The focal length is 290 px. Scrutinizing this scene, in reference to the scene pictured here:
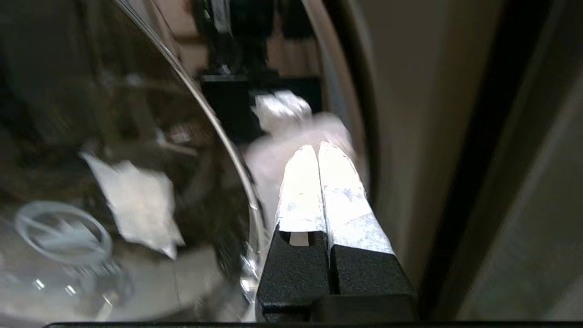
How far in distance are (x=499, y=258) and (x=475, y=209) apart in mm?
42

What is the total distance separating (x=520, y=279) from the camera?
219 millimetres

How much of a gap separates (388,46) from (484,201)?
0.490 ft

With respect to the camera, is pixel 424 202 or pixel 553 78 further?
pixel 424 202

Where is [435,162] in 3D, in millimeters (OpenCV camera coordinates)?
(87, 0, 175)

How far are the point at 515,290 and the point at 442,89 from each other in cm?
19.4

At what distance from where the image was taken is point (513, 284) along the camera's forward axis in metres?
0.227

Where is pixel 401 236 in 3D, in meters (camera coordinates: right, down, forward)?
(0.077, 0.051, 0.204)

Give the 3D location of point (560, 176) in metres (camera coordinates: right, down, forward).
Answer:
(0.149, 0.007, 0.159)

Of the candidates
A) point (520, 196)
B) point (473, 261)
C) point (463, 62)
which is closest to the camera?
point (463, 62)

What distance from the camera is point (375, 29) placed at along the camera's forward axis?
12.1 cm

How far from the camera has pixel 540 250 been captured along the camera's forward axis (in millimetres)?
195

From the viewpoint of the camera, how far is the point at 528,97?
0.155 meters

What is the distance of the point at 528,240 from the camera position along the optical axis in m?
0.194

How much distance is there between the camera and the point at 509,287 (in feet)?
0.758

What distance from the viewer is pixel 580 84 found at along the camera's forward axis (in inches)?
5.22

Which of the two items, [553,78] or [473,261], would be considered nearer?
[553,78]

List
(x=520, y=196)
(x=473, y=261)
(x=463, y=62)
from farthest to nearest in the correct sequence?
(x=473, y=261) > (x=520, y=196) > (x=463, y=62)

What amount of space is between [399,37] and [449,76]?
0.036 metres

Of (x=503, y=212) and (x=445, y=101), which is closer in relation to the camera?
(x=445, y=101)

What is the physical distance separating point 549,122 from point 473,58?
0.176 feet

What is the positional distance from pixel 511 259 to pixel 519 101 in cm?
12.4

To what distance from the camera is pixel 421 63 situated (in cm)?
13.2
